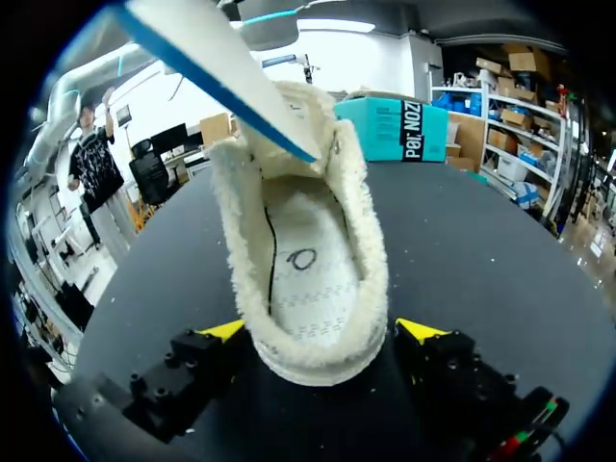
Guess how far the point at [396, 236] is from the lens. 18.5 cm.
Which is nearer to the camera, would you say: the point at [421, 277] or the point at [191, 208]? The point at [421, 277].
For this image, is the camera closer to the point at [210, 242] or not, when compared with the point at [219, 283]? No.
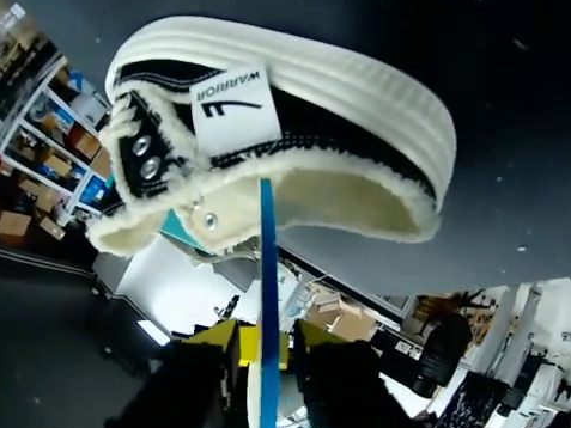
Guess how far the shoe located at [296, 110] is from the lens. 9.0 cm.
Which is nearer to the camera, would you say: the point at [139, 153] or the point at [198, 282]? The point at [139, 153].
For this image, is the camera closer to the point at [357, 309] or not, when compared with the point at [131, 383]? Yes.
